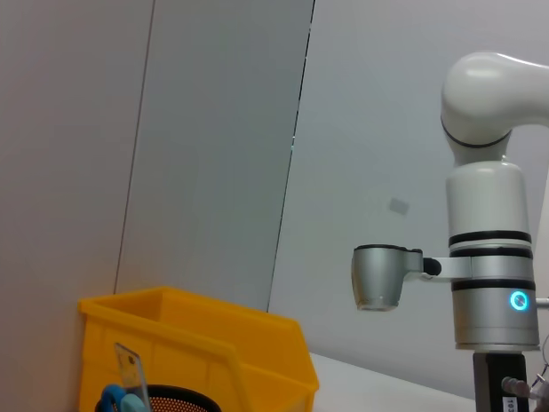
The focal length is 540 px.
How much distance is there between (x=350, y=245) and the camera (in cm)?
91.3

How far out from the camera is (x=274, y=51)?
2.739ft

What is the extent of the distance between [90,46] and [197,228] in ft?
0.931

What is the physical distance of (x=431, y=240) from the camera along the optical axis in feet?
2.831

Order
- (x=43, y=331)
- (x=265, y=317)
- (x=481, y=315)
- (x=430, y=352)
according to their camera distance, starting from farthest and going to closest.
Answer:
(x=430, y=352)
(x=265, y=317)
(x=43, y=331)
(x=481, y=315)

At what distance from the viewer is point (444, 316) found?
0.852 m

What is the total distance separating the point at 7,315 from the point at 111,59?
0.258m

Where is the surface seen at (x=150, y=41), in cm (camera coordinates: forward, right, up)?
(58.1, -13.2, 17.6)

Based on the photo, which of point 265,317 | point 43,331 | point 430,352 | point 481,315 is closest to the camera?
point 481,315

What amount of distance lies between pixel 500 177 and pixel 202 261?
41.3 centimetres

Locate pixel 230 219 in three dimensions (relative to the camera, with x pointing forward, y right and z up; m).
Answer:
(0.796, -0.065, -0.020)

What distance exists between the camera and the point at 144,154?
59.9 cm

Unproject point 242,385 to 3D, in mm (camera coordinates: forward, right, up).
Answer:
(461, -27, -153)

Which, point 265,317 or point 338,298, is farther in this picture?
point 338,298

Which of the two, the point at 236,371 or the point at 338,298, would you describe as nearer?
the point at 236,371

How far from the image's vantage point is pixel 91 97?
1.702ft

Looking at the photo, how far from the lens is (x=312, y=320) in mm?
936

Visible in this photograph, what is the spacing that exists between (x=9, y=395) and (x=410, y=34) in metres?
0.752

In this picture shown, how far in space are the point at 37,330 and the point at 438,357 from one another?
60.3cm

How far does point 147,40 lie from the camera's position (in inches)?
22.69

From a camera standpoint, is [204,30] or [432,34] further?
[432,34]

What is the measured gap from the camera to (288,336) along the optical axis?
0.585 metres

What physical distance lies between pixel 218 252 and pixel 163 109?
24.5 centimetres
